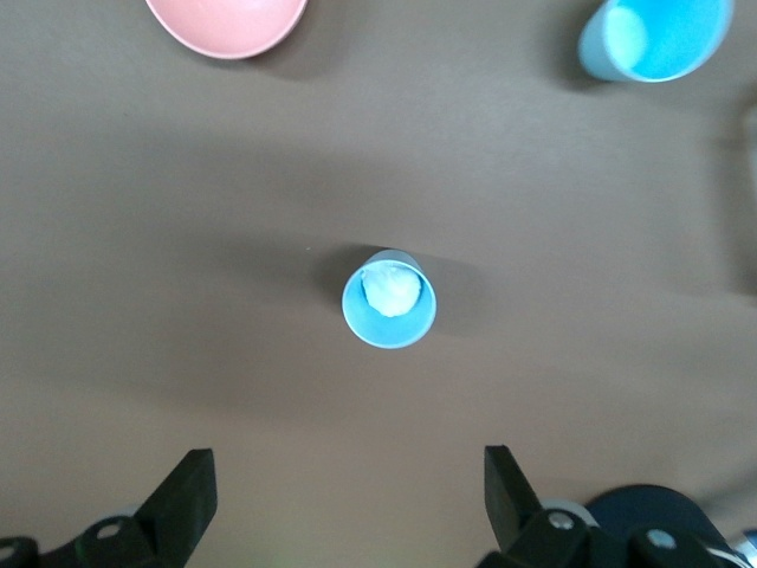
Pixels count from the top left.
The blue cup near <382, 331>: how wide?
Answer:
I'd estimate 84 mm.
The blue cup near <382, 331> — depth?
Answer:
That's 408 mm.
